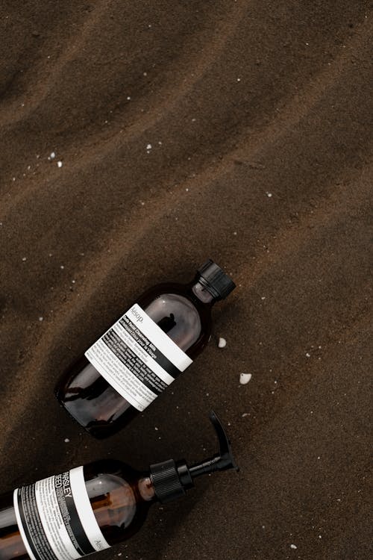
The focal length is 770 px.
How long does the brown glass bottle with white label @ (142, 352) measure from end to end?
1. 26.8 centimetres
2. 14.5 centimetres
=> 2.
What is the true 3D distance from the black pump dispenser @ (185, 474) to the white label @ (137, 358)?
1. 38.6 centimetres
2. 82.1 centimetres
3. 8.6 centimetres
4. 18.2 centimetres
=> 3.
What width must the gripper clear to close on the white label @ (137, 358)?
1. 5.6 centimetres
2. 12.1 centimetres
3. 1.2 centimetres
4. 2.6 centimetres
=> 1.
Would you say the brown glass bottle with white label @ (142, 352) is wider than 3 centimetres?
1. No
2. Yes
=> 2.
Estimate depth: the brown glass bottle with white label @ (142, 352).
1. 52.7 centimetres
2. 107.7 centimetres
=> 1.
